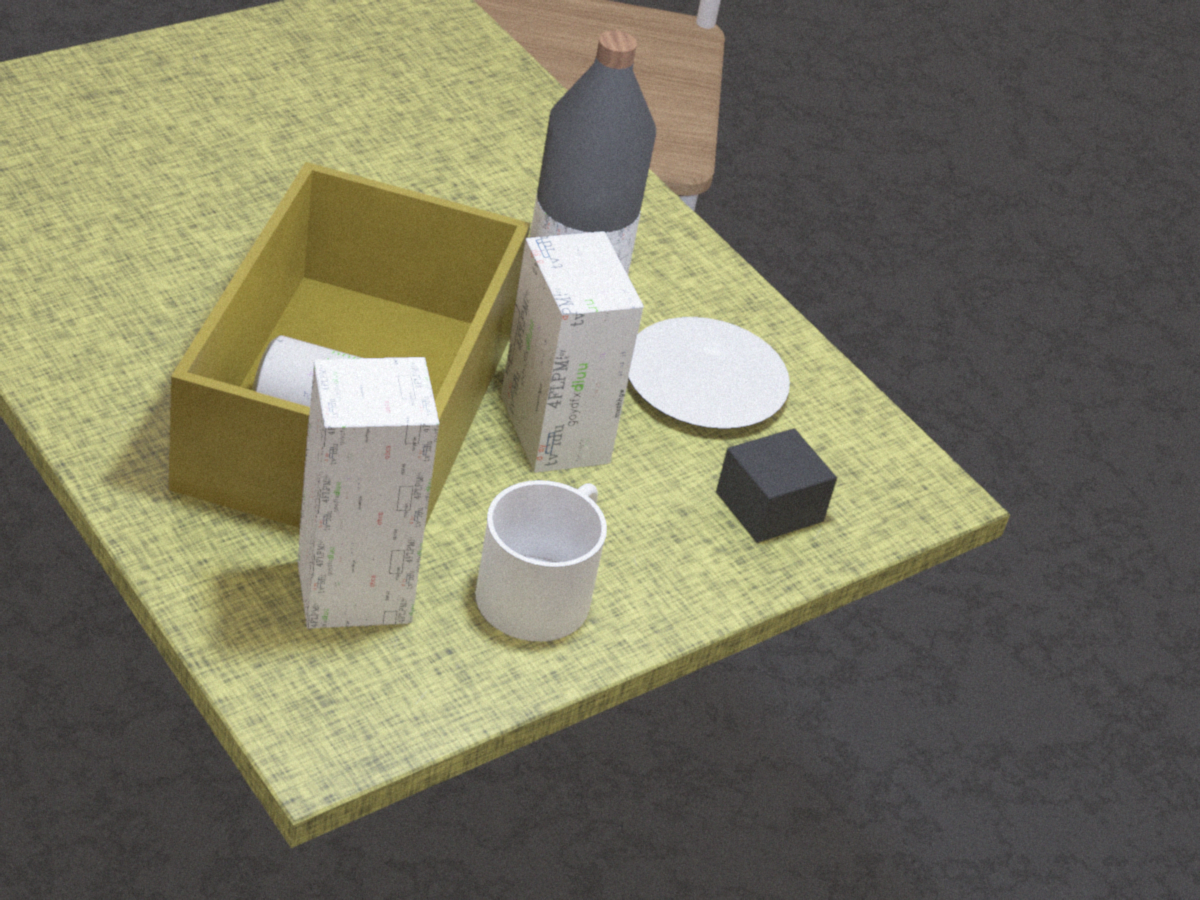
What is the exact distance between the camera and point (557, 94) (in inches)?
86.51

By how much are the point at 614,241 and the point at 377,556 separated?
367mm

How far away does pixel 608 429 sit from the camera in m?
1.779

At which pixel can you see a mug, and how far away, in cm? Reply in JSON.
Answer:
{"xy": [542, 536], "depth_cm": 169.7}

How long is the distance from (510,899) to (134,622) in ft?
2.030

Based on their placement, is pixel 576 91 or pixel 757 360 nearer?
pixel 576 91

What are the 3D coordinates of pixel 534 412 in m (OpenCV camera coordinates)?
(-0.053, -0.030, 1.767)

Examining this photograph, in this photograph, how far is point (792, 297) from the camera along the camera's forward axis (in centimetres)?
347.4

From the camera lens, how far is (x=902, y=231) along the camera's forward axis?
365.2 cm

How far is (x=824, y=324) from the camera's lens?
3.436 metres

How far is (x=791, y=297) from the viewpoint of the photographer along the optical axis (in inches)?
136.76

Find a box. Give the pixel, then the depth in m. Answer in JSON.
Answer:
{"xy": [775, 485], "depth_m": 1.742}

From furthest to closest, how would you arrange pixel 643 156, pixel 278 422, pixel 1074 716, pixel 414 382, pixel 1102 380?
pixel 1102 380 > pixel 1074 716 > pixel 643 156 > pixel 278 422 > pixel 414 382

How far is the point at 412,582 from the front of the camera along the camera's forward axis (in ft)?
5.295

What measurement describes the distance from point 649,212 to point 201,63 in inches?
18.55

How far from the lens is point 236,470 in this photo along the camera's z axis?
5.502ft

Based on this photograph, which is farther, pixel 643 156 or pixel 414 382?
pixel 643 156

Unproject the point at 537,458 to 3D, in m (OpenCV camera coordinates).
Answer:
(-0.051, 0.007, 1.775)

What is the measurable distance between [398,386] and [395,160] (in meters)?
0.595
